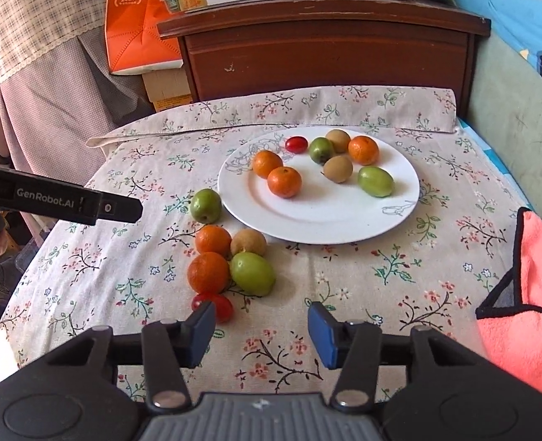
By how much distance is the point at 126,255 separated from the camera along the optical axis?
0.895 ft

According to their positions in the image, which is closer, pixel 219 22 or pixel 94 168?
pixel 219 22

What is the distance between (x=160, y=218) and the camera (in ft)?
1.004

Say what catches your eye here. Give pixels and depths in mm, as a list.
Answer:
- floral cloth [348,287]: 222 mm

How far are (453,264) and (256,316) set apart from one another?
0.165m

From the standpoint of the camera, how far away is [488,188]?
0.298 m

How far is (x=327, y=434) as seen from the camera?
1.79 inches

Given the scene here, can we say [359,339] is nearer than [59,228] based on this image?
Yes

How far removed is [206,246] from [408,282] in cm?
16.1

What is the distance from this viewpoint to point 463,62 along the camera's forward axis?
0.364 meters

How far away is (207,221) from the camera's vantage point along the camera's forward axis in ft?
0.928

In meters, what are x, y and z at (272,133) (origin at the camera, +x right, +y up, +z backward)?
(0.002, 0.108, -0.378)

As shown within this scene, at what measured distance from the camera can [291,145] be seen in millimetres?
348

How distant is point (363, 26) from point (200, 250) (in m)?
0.366

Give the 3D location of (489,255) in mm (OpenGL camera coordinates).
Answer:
(196, -28, -226)

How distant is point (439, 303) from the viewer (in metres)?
0.200

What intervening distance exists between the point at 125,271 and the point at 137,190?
128 mm

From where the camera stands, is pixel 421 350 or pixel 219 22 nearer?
pixel 421 350
